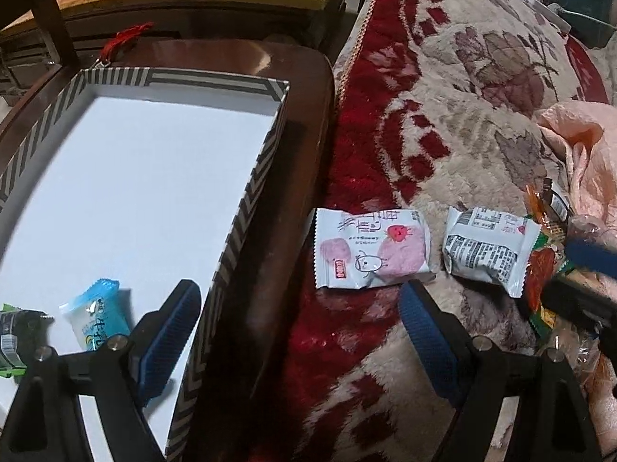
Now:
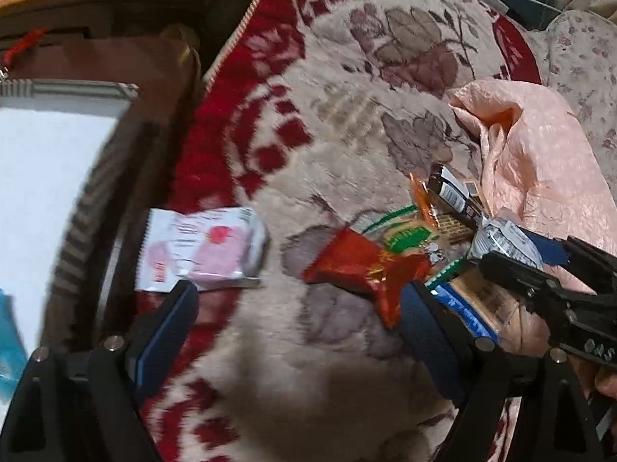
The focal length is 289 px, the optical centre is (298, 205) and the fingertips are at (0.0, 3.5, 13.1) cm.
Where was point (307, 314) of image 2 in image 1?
[467, 306]
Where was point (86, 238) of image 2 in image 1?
[244, 231]
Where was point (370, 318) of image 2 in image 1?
[510, 309]
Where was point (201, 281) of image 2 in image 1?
[388, 276]
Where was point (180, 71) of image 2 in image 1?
[320, 78]
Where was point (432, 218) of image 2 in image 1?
[545, 225]
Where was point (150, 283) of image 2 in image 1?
[329, 280]
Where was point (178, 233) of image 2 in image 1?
[356, 231]
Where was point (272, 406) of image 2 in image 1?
[427, 397]
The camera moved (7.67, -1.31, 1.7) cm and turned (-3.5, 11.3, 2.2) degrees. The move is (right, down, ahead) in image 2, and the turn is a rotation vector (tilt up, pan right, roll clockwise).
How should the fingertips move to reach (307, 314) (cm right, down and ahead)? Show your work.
Same point in image 1: (467, 306)
Lens distortion: too large to triangulate
Estimated depth ≈ 16.9 cm
Right of the camera ≈ 0.5 cm
Down from the camera ≈ 6.7 cm
Offset = (right, down, depth) - fingertips = (0.5, 6.7, 16.9) - (0.0, 3.5, 13.1) = (0.5, 3.2, 3.8) cm
If I closed now, would that point be between the fingertips? no
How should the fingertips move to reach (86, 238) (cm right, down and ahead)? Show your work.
Same point in image 1: (244, 231)
Lens distortion: too large to triangulate
Estimated depth ≈ 14.0 cm
Right of the camera ≈ -12.8 cm
Down from the camera ≈ 2.1 cm
Offset = (right, down, depth) - fingertips = (-12.8, 2.1, 14.0) - (0.0, 3.5, 13.1) = (-12.8, -1.4, 0.9) cm
If I closed now, would that point be between the fingertips? no
